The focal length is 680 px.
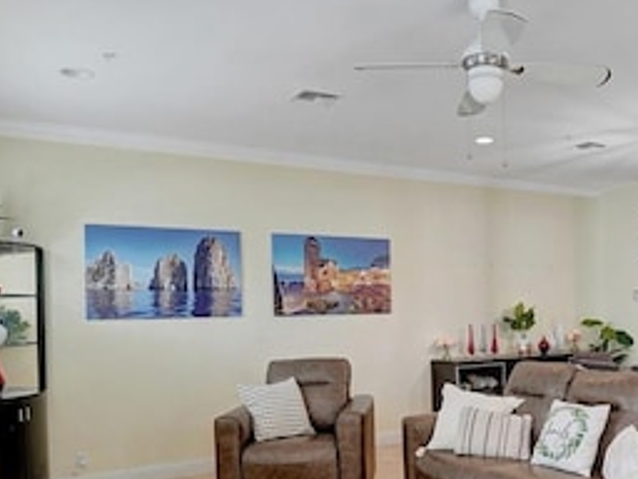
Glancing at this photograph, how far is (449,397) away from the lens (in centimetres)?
411

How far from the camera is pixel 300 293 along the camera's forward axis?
6.35 metres

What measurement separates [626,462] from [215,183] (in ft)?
14.0

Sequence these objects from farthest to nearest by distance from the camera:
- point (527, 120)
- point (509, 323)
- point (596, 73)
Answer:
point (509, 323)
point (527, 120)
point (596, 73)

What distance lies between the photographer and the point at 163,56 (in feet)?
13.8

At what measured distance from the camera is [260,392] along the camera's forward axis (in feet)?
16.2

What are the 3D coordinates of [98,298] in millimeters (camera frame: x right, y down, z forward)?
(-1628, 497, 5786)

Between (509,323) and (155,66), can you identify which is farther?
(509,323)

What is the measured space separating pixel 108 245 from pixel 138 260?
237 mm

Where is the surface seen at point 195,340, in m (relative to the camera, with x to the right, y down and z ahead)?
(-0.96, 0.88, 5.99)

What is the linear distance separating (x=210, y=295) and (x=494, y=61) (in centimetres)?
366

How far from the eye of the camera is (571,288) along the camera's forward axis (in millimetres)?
7785

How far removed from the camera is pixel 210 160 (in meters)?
6.21

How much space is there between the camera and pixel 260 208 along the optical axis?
632 centimetres

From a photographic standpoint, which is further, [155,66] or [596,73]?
[155,66]

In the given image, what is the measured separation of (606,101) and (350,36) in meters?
2.00

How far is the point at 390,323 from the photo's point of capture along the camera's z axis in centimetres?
671

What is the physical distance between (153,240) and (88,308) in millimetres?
709

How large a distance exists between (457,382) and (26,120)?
4.18 metres

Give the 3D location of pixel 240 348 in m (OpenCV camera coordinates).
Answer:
(-0.62, 0.97, 6.11)

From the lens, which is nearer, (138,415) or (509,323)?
(138,415)

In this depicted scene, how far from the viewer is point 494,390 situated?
22.1ft

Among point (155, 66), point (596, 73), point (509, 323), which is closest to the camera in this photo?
point (596, 73)
